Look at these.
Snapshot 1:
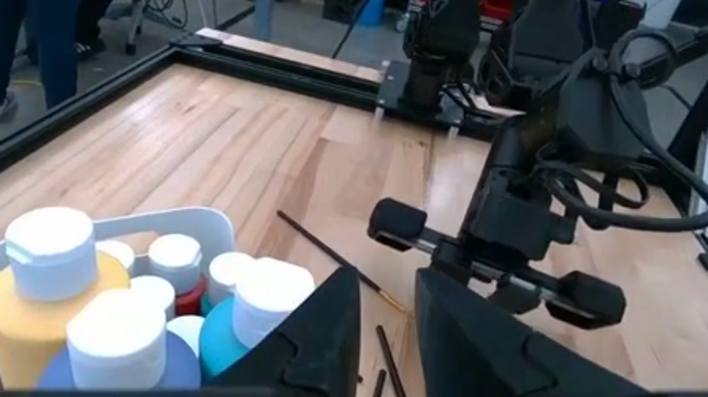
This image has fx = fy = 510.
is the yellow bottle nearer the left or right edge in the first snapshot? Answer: left
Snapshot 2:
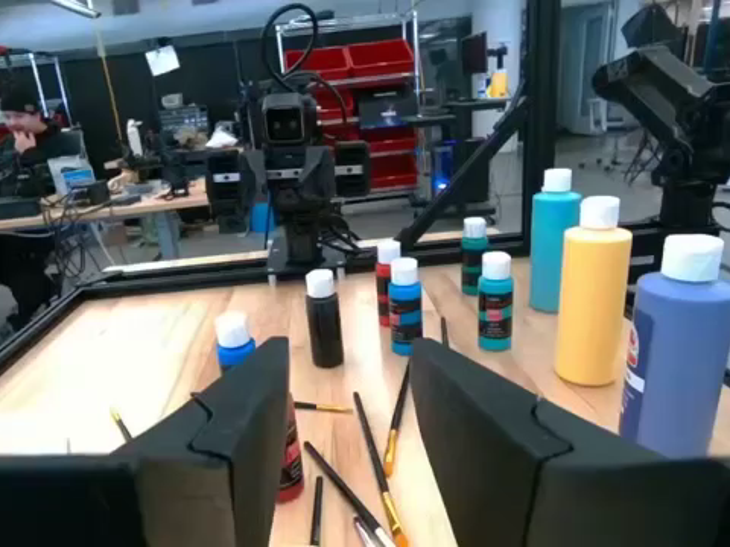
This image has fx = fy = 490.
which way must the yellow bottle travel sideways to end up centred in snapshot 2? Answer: left
